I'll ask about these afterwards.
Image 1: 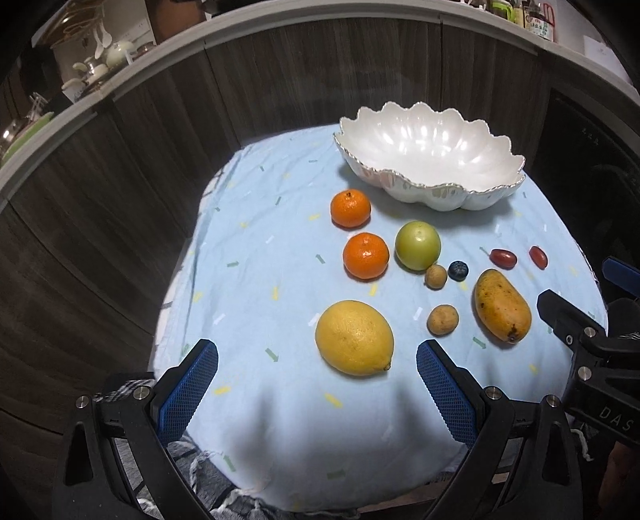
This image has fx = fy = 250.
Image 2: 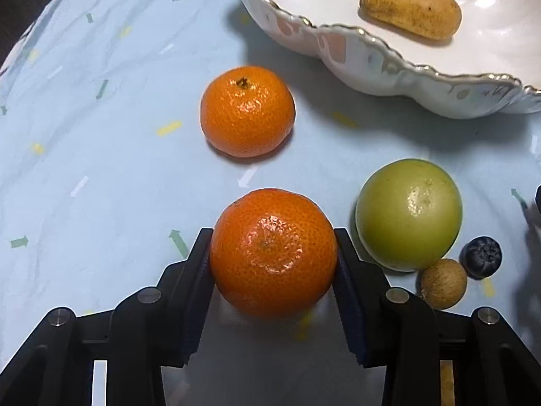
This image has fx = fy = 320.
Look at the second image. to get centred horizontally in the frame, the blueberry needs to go left.
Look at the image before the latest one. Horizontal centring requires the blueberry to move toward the left.
